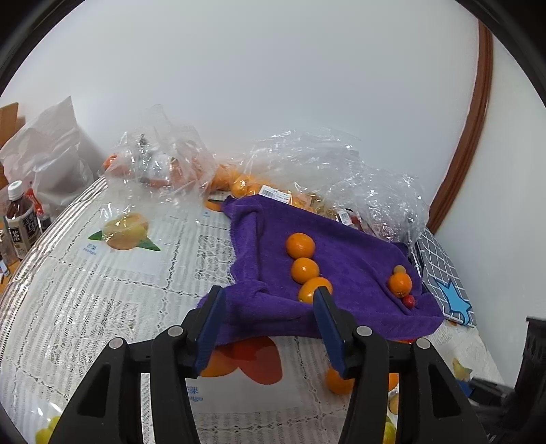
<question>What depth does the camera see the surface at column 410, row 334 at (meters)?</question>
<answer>About 0.223m.</answer>
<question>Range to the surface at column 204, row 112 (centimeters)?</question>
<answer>Roughly 37.2cm from the viewpoint.</answer>
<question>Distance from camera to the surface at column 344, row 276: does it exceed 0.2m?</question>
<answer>Yes</answer>
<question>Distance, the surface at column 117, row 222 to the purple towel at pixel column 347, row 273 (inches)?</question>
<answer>It comes to 12.8in.</answer>
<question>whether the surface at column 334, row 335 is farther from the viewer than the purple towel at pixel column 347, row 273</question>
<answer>No</answer>
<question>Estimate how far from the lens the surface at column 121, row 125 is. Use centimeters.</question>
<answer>Roughly 33.8cm from the viewpoint.</answer>
